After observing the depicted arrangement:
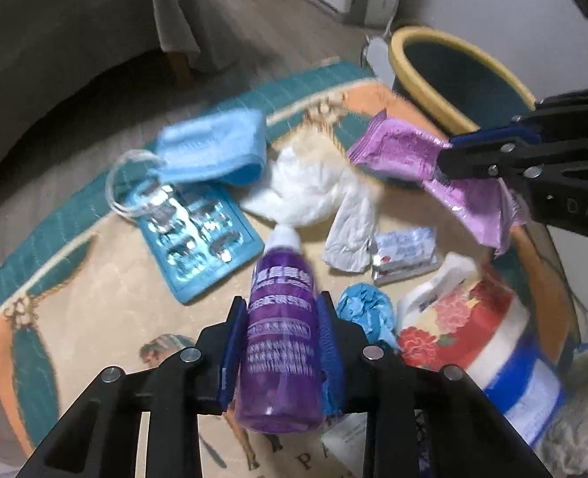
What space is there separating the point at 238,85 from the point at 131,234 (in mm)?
537

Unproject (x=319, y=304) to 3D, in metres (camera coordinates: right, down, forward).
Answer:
(0.011, 0.028, 0.114)

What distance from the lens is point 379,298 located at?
0.150 m

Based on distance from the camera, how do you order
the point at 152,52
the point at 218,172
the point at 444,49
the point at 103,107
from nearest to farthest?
the point at 218,172 → the point at 444,49 → the point at 103,107 → the point at 152,52

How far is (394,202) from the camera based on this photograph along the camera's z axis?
0.190 m

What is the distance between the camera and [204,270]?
0.166m

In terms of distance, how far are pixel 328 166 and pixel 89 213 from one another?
19.0 centimetres

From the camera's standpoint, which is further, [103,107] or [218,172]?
[103,107]

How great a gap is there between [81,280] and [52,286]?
3.4 cm

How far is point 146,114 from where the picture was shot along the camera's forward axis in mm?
528

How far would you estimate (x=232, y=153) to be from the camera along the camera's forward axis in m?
0.162

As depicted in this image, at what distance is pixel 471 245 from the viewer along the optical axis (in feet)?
0.580

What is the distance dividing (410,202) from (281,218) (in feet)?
0.320

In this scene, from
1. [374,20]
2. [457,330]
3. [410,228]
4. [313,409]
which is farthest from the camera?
[374,20]

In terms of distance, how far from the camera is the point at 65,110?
0.545 m

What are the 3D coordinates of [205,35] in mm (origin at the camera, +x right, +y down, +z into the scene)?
(-196, -461, 465)

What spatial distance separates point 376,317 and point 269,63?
2.291ft

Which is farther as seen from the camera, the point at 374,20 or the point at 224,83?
the point at 374,20

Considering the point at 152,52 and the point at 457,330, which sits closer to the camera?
the point at 457,330

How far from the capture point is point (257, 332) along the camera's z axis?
9.9 cm

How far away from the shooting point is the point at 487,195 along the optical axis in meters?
0.116

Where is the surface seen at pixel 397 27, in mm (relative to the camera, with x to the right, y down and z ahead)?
(413, -814, 755)

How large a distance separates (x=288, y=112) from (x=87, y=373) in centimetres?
26.1
